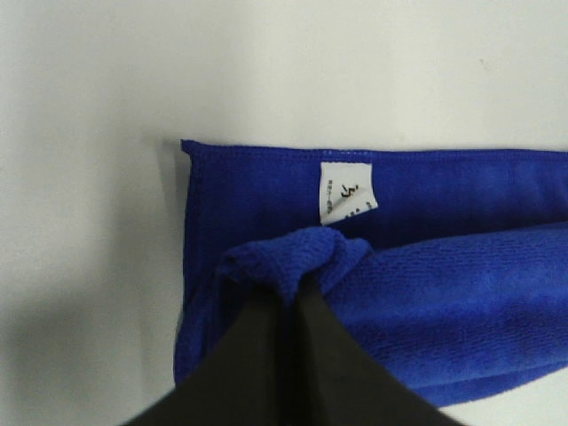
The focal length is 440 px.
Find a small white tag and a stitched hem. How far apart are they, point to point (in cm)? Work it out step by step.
Small white tag: at (346, 192), depth ≈ 19.5 cm
Stitched hem: at (267, 150), depth ≈ 18.2 cm
Offset across the image ≈ 3.9 cm
Depth offset = 19.5 − 18.2 = 1.3 cm
Distance = √(offset across the image² + depth offset²) = √(3.9² + 1.3²) = 4.1 cm
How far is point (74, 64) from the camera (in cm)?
15.7
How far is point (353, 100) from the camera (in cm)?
19.9
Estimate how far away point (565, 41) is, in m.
0.251
